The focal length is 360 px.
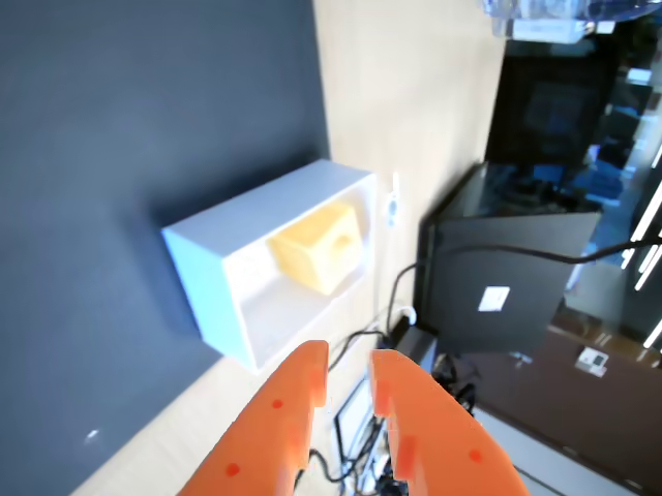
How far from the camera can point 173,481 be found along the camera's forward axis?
0.959 ft

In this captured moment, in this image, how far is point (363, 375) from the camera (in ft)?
1.865

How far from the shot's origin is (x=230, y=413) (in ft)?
1.066
